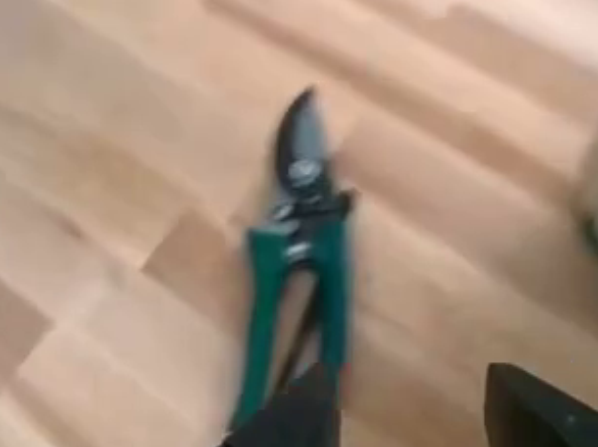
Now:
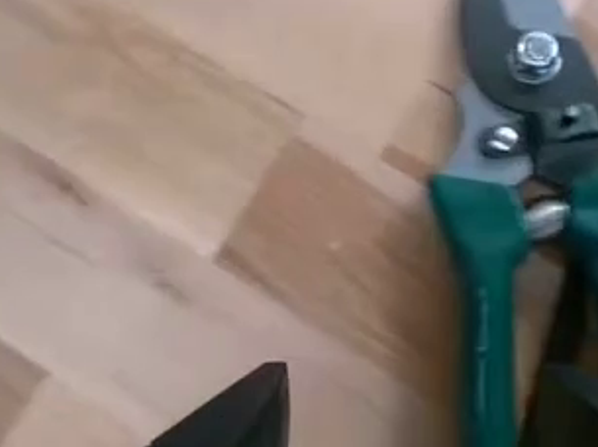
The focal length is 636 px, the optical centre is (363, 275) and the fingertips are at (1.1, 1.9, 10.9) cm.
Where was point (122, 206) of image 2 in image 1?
[100, 241]
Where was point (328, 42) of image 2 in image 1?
[210, 160]
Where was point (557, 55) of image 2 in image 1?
[312, 172]
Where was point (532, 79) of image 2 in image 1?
[296, 183]
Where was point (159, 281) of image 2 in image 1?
[114, 279]
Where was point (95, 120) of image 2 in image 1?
[90, 196]
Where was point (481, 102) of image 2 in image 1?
[281, 193]
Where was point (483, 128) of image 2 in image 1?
[276, 206]
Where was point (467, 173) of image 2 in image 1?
[265, 228]
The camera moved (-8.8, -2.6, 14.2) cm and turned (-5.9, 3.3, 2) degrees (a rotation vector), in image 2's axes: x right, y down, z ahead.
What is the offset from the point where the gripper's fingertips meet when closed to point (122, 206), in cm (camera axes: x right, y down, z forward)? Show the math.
Match in image 1: (100, 241)
Lens distortion: small
With the camera's turn undone = (100, 241) rotated by (5.9, -3.3, -2) degrees = (51, 183)
Parallax in x = 51 − 122 = -71 px
Pixels from centre = 51 − 363 = -312 px
Depth = (focal length × move right − pixels from centre × move ahead) / parallax = (636 × (-8.8) − (-312) × 14.2) / (-71) = (-5596.8 − (-4430.4)) / (-71) = -1166.4 / (-71) = 16.4 cm
Right of the camera = (x − centre x) × depth / focal length = (122 − 363) × 16.4 / 636 = -6.2 cm
Down from the camera = (y − centre y) × depth / focal length = (206 − 275) × 16.4 / 636 = -1.8 cm
Offset = (right, down, depth) − fingertips = (-6.2, -1.8, 16.4) − (1.1, 1.9, 10.9) = (-7.3, -3.7, 5.5) cm
Between the fingers? no
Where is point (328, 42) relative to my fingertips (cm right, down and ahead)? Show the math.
Match in image 1: (210, 160)
Lens distortion: small
With the camera's turn undone = (210, 160) rotated by (5.9, -3.3, -2) degrees = (161, 95)
Parallax in x = 161 − 328 = -167 px
Pixels from centre = 161 − 363 = -202 px
Depth = (focal length × move right − pixels from centre × move ahead) / parallax = (636 × (-8.8) − (-202) × 14.2) / (-167) = (-5596.8 − (-2868.4)) / (-167) = -2728.4 / (-167) = 16.3 cm
Right of the camera = (x − centre x) × depth / focal length = (328 − 363) × 16.3 / 636 = -0.9 cm
Down from the camera = (y − centre y) × depth / focal length = (42 − 275) × 16.3 / 636 = -6.0 cm
Offset = (right, down, depth) − fingertips = (-0.9, -6.0, 16.3) − (1.1, 1.9, 10.9) = (-2.0, -7.9, 5.4) cm
Between the fingers? no
